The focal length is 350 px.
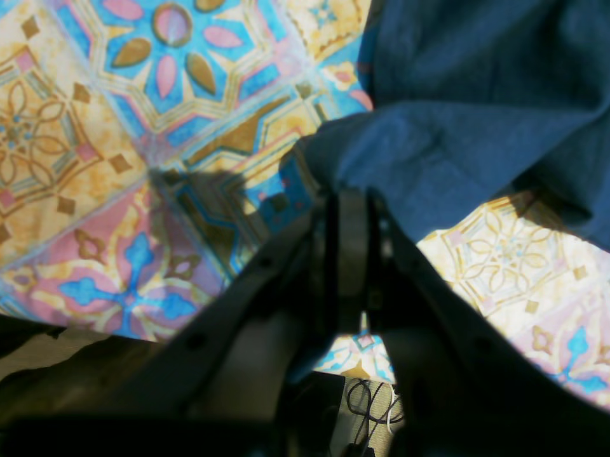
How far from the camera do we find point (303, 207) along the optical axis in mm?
173

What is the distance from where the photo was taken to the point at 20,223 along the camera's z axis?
18.3cm

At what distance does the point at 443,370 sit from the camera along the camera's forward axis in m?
0.06

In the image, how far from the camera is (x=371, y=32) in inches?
6.16

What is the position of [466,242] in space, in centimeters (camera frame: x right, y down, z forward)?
(8.6, 0.8, 17.4)

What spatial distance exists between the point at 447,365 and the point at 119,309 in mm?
175

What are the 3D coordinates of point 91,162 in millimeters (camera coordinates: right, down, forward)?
(-99, -31, 175)

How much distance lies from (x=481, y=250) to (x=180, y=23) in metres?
0.18

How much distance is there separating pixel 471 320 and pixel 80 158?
183 mm

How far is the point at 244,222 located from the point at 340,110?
0.07 metres

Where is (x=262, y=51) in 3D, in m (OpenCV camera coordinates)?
(-0.019, -0.080, 0.161)

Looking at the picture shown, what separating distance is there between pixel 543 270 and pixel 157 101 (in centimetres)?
21.3

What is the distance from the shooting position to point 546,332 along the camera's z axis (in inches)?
7.11

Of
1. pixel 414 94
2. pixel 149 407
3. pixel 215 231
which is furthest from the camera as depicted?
pixel 215 231

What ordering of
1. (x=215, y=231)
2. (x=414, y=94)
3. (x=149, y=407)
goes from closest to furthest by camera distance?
(x=149, y=407) < (x=414, y=94) < (x=215, y=231)

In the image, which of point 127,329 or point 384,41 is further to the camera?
point 127,329

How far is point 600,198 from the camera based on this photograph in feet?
0.46

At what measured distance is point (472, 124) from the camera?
13.4cm

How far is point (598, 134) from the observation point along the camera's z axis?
0.14m

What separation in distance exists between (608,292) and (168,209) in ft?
0.79

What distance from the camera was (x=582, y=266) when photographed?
6.79 inches
